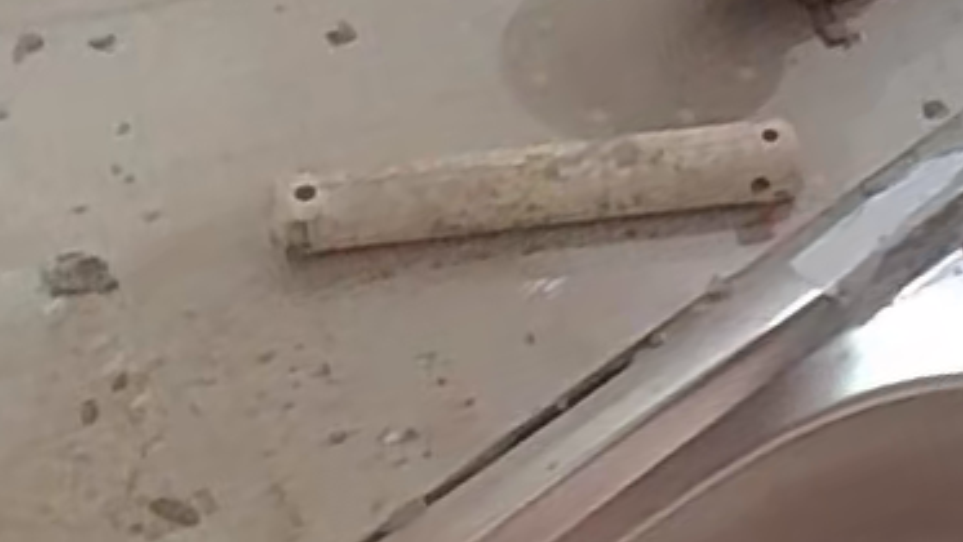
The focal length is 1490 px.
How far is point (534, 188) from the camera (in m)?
0.455
